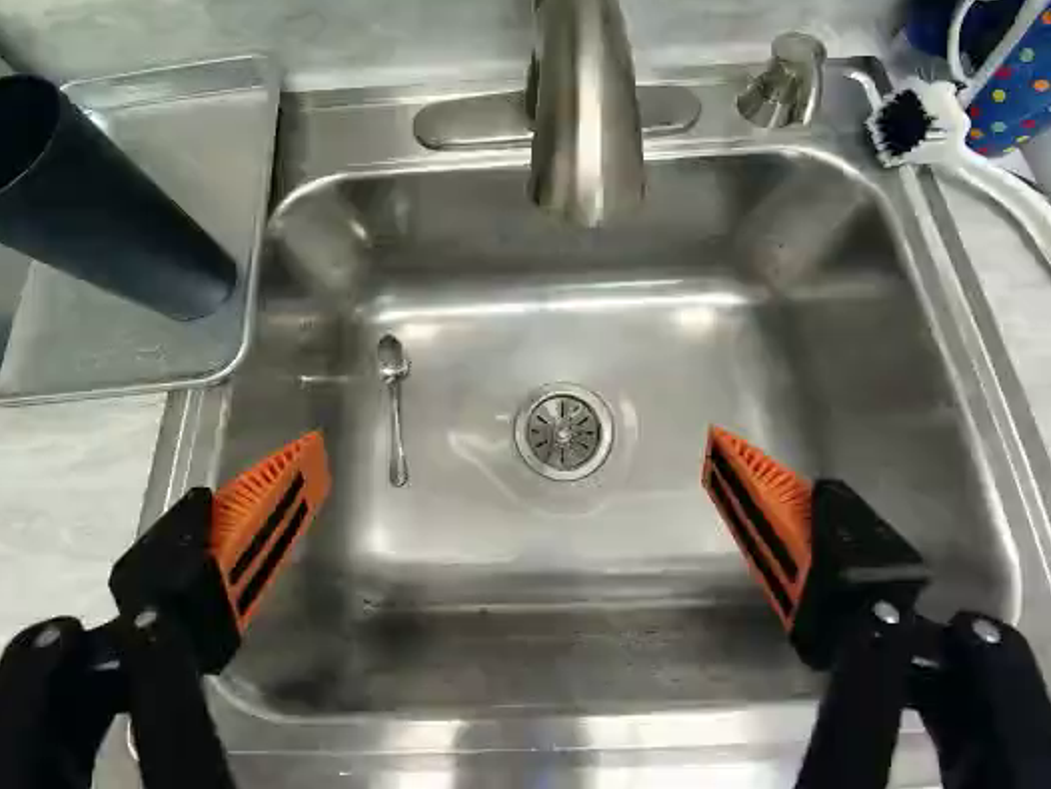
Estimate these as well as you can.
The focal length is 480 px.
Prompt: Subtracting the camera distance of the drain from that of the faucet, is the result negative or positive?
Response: Negative.

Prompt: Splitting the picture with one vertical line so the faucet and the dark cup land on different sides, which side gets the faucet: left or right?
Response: Right.

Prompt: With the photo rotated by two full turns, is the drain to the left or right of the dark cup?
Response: Right.

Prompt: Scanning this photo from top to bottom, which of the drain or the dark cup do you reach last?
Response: The drain.

